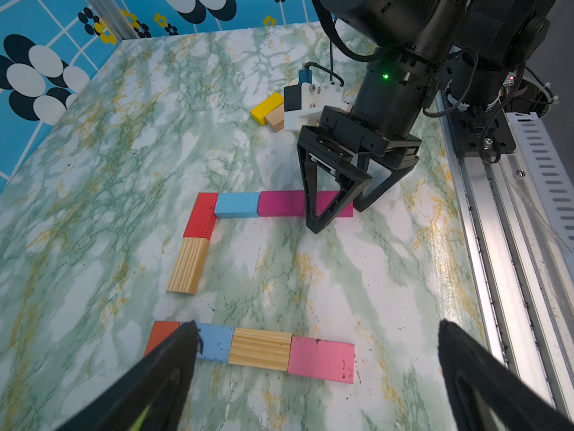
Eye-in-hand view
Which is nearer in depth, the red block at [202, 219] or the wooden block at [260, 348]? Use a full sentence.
Between the red block at [202, 219] and the wooden block at [260, 348], the one more in the foreground is the wooden block.
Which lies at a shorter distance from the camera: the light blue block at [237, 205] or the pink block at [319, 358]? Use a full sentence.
Of the light blue block at [237, 205] and the pink block at [319, 358], the camera is closer to the pink block.
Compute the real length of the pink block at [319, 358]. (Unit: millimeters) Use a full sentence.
The physical length of the pink block at [319, 358] comes to roughly 59 millimetres.
